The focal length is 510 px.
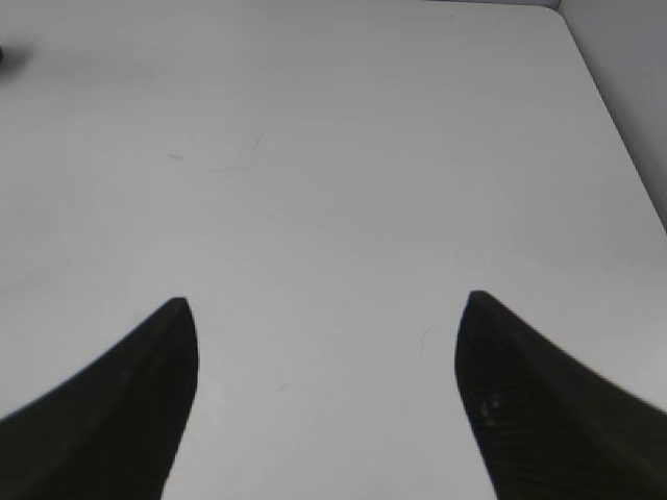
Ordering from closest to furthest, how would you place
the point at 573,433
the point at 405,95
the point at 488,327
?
1. the point at 573,433
2. the point at 488,327
3. the point at 405,95

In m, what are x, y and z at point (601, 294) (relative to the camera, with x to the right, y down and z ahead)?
(0.194, 0.046, 0.376)

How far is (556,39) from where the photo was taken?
0.57 metres

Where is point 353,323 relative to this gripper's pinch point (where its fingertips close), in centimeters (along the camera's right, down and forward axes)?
(1.4, 3.8, 23.2)

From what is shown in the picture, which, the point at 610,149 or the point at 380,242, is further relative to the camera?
the point at 610,149

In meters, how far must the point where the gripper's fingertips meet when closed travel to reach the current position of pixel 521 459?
0.05

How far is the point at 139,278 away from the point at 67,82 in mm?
244

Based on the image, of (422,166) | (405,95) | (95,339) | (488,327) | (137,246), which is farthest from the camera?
(405,95)

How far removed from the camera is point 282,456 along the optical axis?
0.30m

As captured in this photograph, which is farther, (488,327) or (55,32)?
(55,32)

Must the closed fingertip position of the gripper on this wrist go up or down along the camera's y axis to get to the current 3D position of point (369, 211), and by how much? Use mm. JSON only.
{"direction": "up", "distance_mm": 41}

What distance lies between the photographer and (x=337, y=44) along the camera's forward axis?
55.0 centimetres

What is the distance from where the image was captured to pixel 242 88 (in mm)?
500

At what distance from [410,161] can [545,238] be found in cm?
12.8

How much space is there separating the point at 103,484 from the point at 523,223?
1.277ft

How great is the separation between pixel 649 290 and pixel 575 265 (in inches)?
2.10

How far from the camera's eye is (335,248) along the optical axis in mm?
390

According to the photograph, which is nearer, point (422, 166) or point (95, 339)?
point (95, 339)

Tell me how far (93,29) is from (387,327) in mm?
448

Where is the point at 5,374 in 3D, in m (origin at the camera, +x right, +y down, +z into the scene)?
(-0.205, 0.089, 0.320)

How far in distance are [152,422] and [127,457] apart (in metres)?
0.01

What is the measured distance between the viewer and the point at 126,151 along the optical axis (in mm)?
440

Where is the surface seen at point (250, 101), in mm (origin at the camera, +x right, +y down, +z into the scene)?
(-81, -123, 487)

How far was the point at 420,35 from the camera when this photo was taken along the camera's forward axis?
56.7cm

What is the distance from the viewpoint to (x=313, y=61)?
531 mm

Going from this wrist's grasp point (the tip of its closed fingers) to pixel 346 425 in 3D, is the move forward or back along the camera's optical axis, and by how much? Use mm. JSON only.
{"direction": "forward", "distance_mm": 190}

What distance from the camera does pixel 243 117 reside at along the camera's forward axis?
0.47 meters
